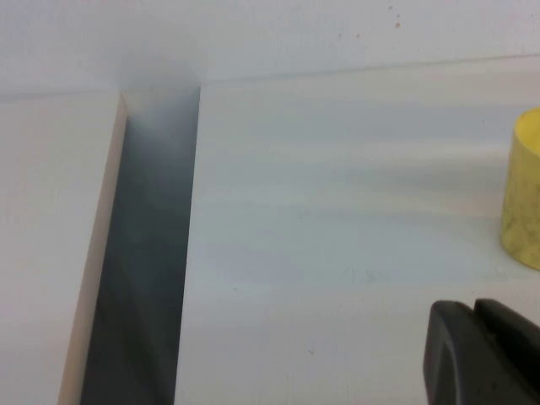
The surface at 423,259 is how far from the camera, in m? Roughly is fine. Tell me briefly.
The surface at 423,259 sits about 0.33 meters away.
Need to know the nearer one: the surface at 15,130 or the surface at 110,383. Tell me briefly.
the surface at 15,130
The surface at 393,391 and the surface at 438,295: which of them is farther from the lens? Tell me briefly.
It would be the surface at 438,295.
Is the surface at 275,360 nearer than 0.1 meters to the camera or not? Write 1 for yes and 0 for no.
0
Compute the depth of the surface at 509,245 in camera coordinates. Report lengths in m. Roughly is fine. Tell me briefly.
The camera is 0.32 meters from the surface at 509,245.
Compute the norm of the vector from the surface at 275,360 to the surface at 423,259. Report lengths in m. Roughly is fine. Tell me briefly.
Close to 0.12 meters.
